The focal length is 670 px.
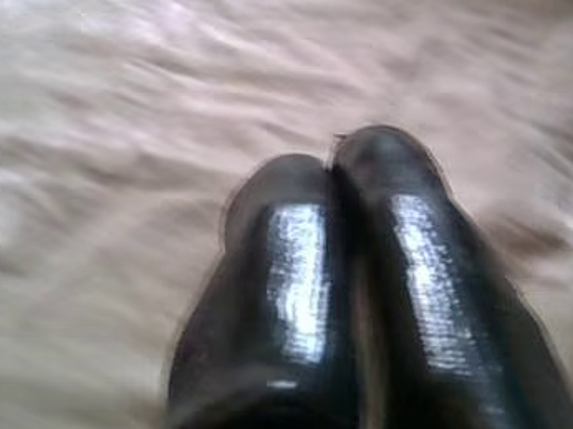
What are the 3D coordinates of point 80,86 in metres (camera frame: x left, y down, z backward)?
(0.140, -0.086, -0.449)

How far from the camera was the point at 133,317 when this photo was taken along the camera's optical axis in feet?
1.06

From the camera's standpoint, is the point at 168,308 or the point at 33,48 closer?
the point at 168,308

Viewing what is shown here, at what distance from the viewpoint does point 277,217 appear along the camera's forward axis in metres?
0.07

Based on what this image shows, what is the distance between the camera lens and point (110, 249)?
352mm

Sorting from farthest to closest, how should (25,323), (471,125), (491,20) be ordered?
(491,20) → (471,125) → (25,323)

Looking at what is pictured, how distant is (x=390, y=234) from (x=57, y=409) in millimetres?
262

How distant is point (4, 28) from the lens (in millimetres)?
500

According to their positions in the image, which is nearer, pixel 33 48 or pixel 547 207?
pixel 547 207

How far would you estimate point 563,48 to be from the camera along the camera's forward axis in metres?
0.45

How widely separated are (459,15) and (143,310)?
322 mm

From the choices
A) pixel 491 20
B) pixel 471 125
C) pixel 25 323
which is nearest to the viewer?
pixel 25 323

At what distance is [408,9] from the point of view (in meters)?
0.49

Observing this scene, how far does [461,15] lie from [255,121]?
19.0cm

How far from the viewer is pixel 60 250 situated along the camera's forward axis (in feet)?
1.16

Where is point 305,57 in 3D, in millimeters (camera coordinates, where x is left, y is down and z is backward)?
(-13, -110, -459)

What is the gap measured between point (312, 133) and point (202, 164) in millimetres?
69

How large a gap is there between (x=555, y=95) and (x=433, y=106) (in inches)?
3.21

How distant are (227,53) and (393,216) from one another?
414 millimetres

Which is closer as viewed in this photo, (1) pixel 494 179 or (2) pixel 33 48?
(1) pixel 494 179

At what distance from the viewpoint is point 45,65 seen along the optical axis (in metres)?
0.47

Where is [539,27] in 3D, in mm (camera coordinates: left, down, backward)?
(-185, -137, -470)

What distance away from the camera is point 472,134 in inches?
15.52
